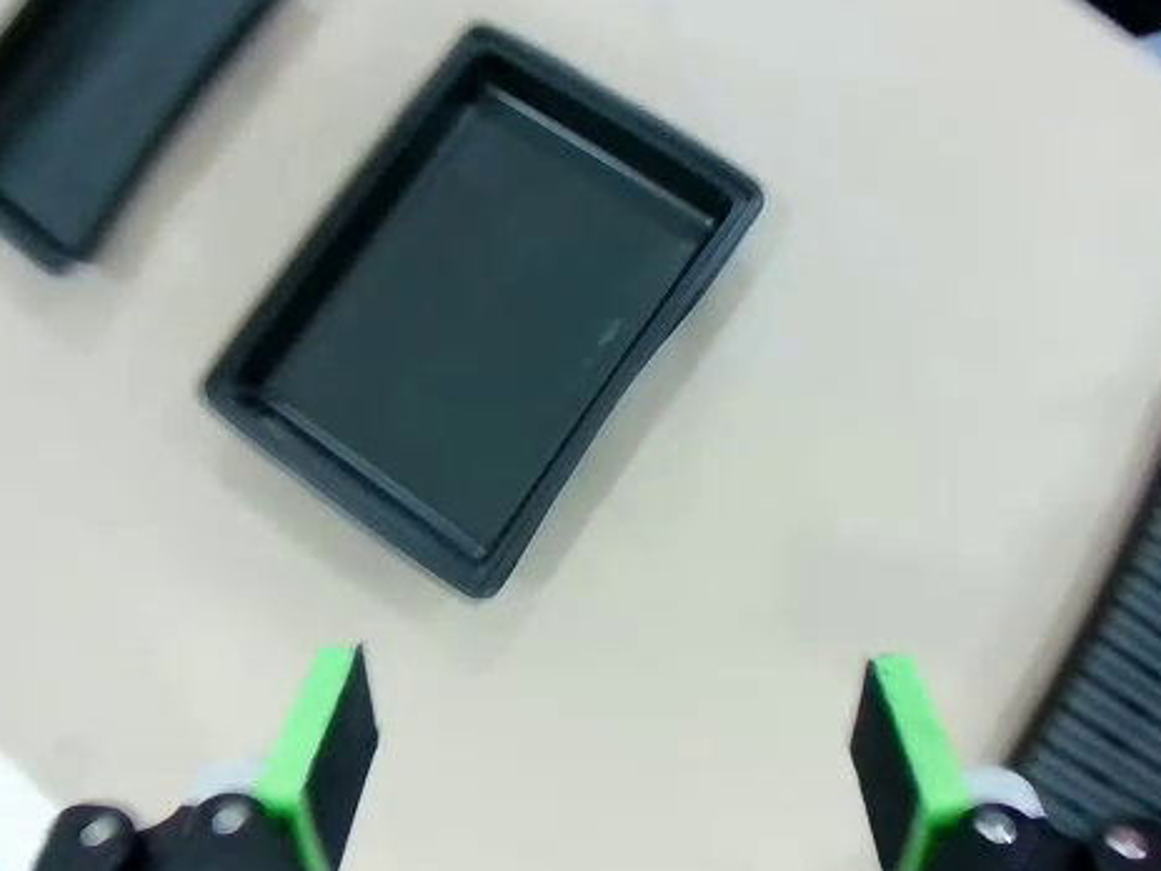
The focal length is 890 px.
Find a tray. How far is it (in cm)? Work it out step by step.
Location: (434, 361)
Opposite edges: (340, 502), (619, 98)
Span in the image = √((619 − 340)² + (502 − 98)²) = 491 px
Real span ≈ 18.6 cm
Depth = focal length × real span / span in the image = 890 × 18.6 / 491 = 33.7 cm
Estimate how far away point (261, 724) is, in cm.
33.2
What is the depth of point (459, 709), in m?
0.333
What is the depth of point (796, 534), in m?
0.341
